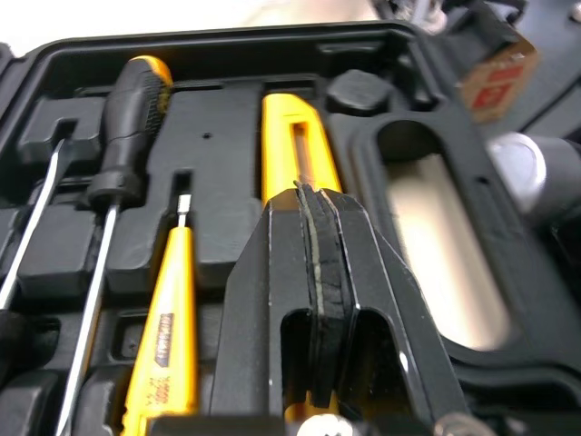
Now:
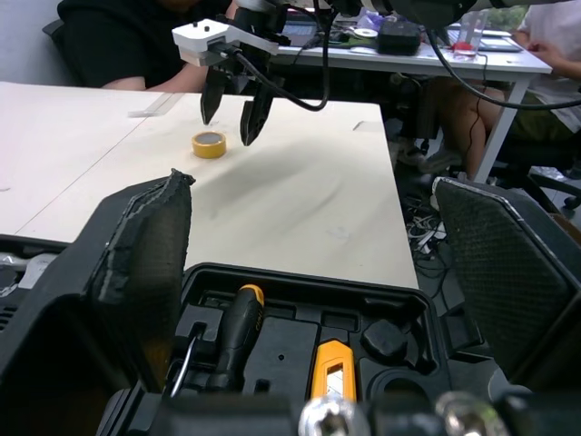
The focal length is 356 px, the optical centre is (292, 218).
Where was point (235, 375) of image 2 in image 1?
[134, 172]
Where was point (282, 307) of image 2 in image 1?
[203, 89]
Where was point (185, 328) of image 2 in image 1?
[43, 130]
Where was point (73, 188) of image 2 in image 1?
out of view
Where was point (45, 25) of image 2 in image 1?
out of view
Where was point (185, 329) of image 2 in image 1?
[43, 131]
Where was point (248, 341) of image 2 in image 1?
[149, 126]
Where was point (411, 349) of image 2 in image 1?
[399, 101]
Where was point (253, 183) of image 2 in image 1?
out of view
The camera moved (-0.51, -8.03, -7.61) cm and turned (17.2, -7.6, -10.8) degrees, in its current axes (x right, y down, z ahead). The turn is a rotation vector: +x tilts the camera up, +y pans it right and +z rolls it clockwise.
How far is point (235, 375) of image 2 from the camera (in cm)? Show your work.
Same point in image 1: (134, 172)
Lens distortion: small
Corrected for the turn = (134, 172) rotated by (-17.2, 7.6, 10.8) degrees = (189, 256)
Disparity in y = 256 − 375 = -119 px
Pixels from centre = 256 − 218 = 38 px
Depth = (focal length × move down − pixels from centre × move ahead) ÷ disparity = (356 × (-8.03) − 38 × (-7.61)) ÷ (-119) = (-2858.68 − (-289.18)) ÷ (-119) = -2569.5 ÷ (-119) = 21.6 cm
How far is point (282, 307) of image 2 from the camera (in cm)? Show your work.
Same point in image 1: (203, 89)
Lens distortion: small
Corrected for the turn = (203, 89) rotated by (-17.2, 7.6, 10.8) degrees = (270, 193)
Disparity in y = 193 − 307 = -114 px
Pixels from centre = 193 − 218 = -25 px
Depth = (focal length × move down − pixels from centre × move ahead) ÷ disparity = (356 × (-8.03) − (-25) × (-7.61)) ÷ (-114) = (-2858.68 − 190.25) ÷ (-114) = -3048.93 ÷ (-114) = 26.7 cm
